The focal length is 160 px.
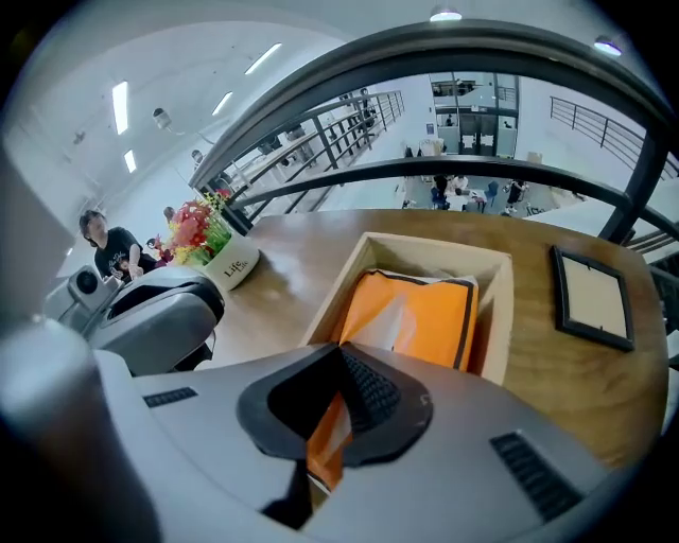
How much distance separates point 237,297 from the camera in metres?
0.300

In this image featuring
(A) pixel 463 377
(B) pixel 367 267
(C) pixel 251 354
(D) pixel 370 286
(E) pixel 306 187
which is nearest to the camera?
(A) pixel 463 377

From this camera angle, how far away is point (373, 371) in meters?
0.073

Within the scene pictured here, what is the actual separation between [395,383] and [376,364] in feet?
0.066

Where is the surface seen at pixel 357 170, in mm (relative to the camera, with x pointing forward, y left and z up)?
(329, -37, 219)

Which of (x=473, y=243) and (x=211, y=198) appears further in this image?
(x=211, y=198)

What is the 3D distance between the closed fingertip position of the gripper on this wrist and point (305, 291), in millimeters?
150

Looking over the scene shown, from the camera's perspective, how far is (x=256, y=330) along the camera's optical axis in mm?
234

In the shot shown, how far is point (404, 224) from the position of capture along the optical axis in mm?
251

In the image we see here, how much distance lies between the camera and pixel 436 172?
254mm

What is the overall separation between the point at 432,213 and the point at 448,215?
2.7cm

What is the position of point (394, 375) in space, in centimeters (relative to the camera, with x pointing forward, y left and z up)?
(6.7, -2.6, -5.3)

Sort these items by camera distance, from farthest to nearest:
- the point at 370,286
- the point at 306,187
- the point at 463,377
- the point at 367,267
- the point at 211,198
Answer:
the point at 306,187
the point at 211,198
the point at 367,267
the point at 370,286
the point at 463,377

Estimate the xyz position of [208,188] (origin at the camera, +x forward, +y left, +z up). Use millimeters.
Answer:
(623, 663, 396)

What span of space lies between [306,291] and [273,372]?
181 millimetres

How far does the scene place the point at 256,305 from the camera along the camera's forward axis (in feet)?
0.871

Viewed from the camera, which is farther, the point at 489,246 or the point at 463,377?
the point at 489,246

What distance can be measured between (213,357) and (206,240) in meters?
0.217

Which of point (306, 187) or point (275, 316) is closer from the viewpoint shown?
point (275, 316)

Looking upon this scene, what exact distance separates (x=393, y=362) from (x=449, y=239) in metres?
0.197

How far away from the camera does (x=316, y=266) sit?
26.9 cm

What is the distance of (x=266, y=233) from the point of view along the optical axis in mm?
413

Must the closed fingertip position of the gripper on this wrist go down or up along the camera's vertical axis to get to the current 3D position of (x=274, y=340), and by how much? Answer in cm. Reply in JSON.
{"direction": "down", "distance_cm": 5.4}

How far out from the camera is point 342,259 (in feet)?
0.842

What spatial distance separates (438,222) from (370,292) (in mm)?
191

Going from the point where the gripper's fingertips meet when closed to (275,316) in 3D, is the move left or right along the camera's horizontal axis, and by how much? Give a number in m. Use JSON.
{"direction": "left", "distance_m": 0.096}

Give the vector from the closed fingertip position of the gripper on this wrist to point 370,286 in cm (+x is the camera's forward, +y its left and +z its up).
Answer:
(1.9, -3.1, 3.7)
